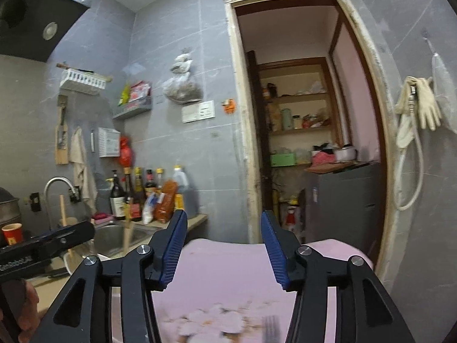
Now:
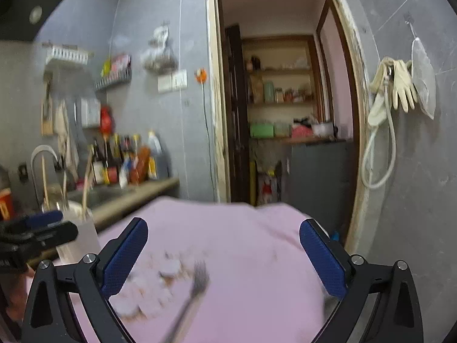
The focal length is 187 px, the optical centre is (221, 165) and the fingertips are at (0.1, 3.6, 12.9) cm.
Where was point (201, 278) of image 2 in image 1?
[271, 332]
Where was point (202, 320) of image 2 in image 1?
out of view
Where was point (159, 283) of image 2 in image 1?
out of view
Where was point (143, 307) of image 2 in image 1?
out of view
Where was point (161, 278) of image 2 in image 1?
[226, 337]
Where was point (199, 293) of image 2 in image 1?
out of view
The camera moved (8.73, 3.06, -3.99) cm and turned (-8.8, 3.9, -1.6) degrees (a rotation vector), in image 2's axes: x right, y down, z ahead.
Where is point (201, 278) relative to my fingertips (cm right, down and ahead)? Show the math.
Same point in image 1: (271, 332)
Lens distortion: too large to triangulate
Estimated depth ≈ 26.6 cm
Right of the camera ≈ -3.3 cm
Down from the camera ≈ 18.7 cm
Offset = (right, down, depth) - fingertips = (-3.3, 18.7, 26.6) - (0.1, 3.6, 12.9) = (-3.4, 15.1, 13.7) cm
Between the fingers? no
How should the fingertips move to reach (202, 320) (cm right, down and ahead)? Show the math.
Same point in image 1: out of view, so can't triangulate
Estimated depth ≈ 17.9 cm
Right of the camera ≈ -2.4 cm
Down from the camera ≈ 20.1 cm
Offset = (right, down, depth) - fingertips = (-2.4, 20.1, 17.9) - (0.1, 3.6, 12.9) = (-2.5, 16.5, 5.0) cm
Between the fingers? no
